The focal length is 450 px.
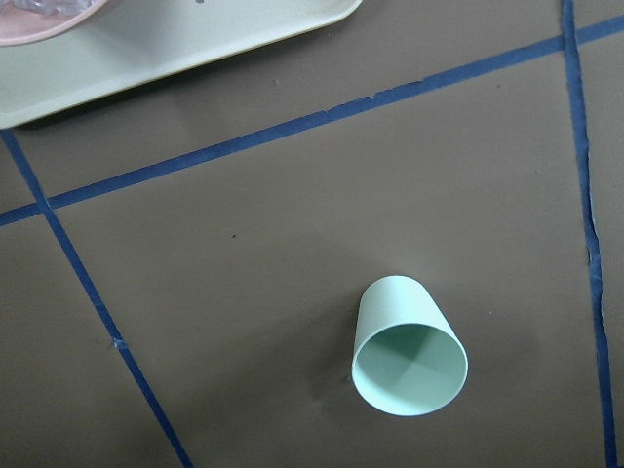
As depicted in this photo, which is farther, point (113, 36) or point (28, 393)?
point (28, 393)

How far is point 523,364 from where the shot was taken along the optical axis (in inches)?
15.53

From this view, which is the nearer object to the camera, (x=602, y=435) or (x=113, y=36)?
(x=113, y=36)

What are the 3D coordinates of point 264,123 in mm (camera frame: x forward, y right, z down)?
(326, -34, -81)

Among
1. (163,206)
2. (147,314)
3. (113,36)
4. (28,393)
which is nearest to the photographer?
(113,36)

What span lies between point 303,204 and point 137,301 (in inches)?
6.65

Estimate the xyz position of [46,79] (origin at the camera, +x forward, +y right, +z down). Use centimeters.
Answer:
(31.4, -18.5, -10.9)

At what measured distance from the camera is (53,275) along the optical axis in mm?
382

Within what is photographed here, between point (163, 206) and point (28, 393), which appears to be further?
point (28, 393)

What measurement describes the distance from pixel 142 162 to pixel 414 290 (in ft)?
0.747

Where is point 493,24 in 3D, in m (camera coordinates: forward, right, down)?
(0.295, 0.119, -0.138)

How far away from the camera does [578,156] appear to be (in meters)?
0.324

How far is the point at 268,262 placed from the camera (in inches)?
14.50

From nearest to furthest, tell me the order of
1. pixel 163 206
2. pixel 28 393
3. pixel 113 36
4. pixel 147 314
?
1. pixel 113 36
2. pixel 163 206
3. pixel 147 314
4. pixel 28 393

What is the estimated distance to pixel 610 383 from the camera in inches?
15.67

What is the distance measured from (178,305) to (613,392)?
392 mm

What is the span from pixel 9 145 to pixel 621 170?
45.4 centimetres

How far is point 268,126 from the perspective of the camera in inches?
12.85

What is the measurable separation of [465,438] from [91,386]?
0.358 metres

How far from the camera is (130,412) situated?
0.436 metres

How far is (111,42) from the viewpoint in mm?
304

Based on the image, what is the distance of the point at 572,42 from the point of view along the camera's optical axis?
0.297 metres

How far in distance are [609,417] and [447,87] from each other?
0.340m
